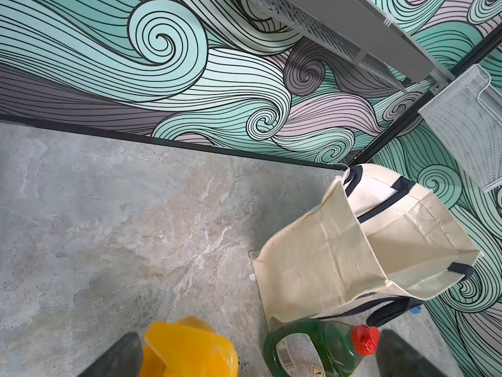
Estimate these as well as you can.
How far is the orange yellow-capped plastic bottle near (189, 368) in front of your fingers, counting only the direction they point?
0.9cm.
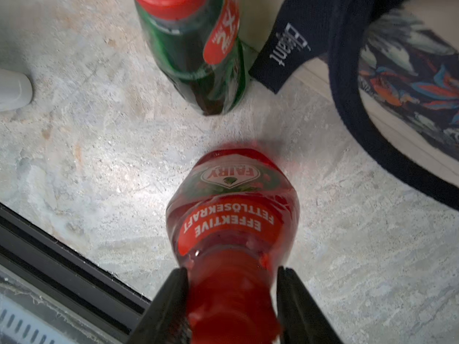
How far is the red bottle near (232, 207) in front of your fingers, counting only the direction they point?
2.8cm.
